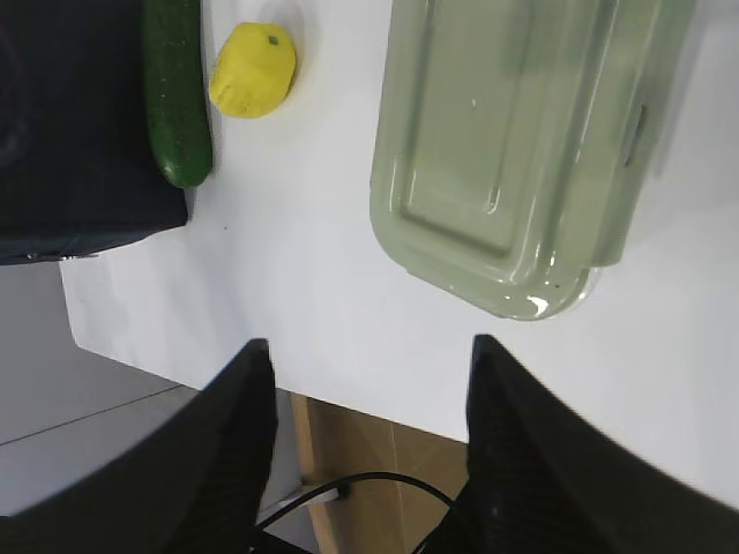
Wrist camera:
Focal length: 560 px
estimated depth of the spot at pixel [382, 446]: 1534 mm
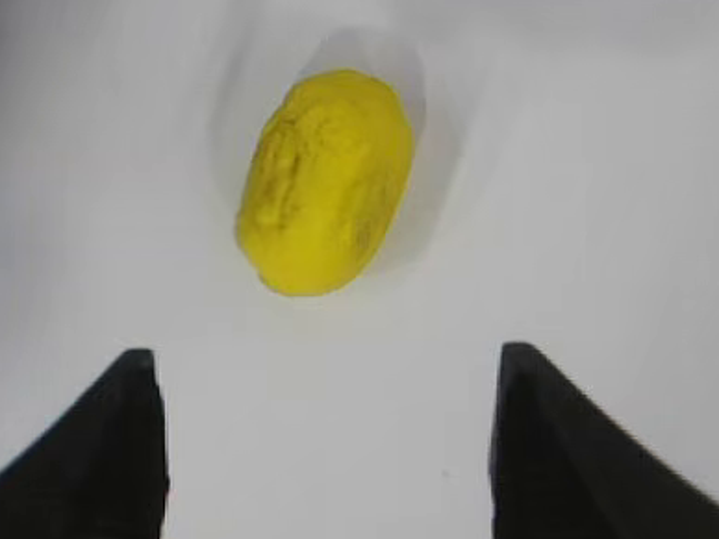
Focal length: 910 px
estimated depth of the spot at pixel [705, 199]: 282 mm
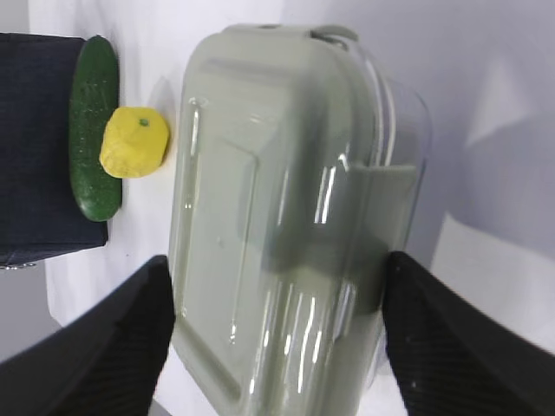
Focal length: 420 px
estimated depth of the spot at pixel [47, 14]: 658 mm
